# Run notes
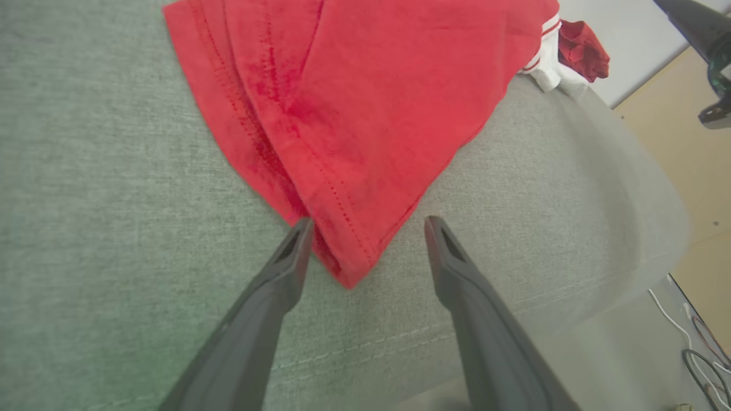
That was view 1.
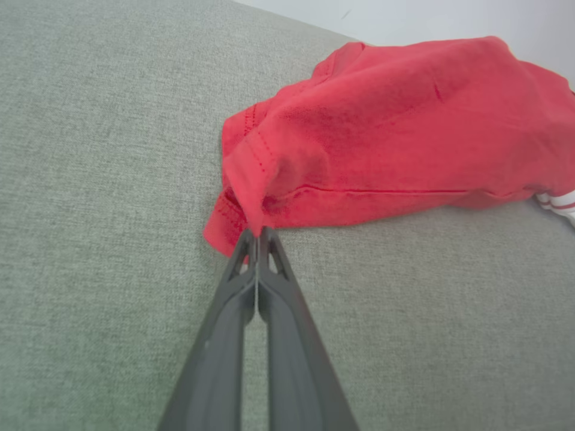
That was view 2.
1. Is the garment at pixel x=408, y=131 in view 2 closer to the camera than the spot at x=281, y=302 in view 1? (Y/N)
N
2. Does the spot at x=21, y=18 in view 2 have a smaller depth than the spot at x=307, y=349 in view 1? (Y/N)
N
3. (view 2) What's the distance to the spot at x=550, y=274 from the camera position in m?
Approximately 0.207 meters
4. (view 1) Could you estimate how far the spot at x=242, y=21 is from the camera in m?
Approximately 0.128 meters
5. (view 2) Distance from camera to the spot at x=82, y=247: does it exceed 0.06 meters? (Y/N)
Y
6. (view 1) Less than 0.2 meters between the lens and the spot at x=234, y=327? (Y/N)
Y
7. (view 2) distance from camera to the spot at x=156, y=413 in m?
Approximately 0.092 meters
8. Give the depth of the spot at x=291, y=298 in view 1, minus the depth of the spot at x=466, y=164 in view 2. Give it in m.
-0.095 meters
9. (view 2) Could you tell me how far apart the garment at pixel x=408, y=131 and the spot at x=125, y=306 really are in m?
Approximately 0.167 meters
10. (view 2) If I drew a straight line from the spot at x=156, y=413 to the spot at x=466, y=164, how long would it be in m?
Approximately 0.200 meters
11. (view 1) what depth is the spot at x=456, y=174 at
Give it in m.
Approximately 0.173 meters
